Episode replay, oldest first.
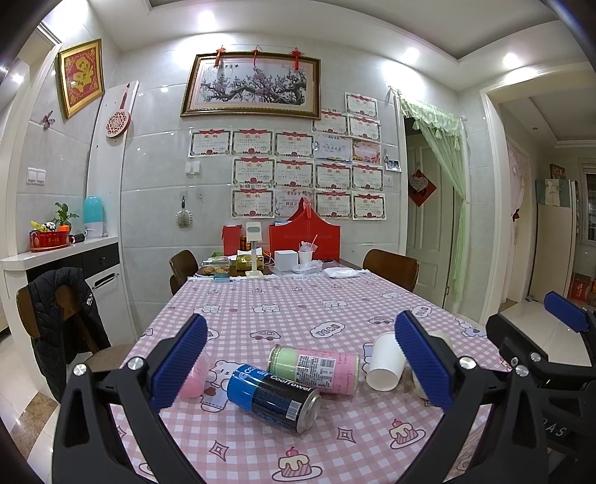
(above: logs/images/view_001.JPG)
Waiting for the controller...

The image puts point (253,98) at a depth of 51.7 inches.
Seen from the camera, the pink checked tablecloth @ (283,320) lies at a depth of 22.8 inches.
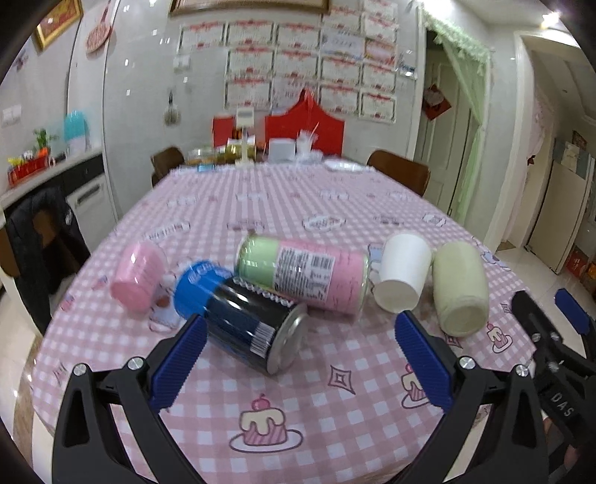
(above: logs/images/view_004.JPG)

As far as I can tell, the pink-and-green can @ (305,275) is 8.6 inches from the camera.
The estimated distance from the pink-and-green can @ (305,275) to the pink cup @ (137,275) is 7.2 inches.
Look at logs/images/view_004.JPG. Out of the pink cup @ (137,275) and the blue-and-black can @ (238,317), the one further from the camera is the pink cup.
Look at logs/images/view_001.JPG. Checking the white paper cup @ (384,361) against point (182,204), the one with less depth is the white paper cup @ (384,361).
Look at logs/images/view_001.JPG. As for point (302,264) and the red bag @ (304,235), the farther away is the red bag @ (304,235).
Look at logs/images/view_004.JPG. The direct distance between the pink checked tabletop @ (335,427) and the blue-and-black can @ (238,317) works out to 4.7 inches.
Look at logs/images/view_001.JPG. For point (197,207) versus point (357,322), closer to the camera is point (357,322).
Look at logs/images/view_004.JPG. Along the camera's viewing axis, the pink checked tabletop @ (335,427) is 5.5 inches out.
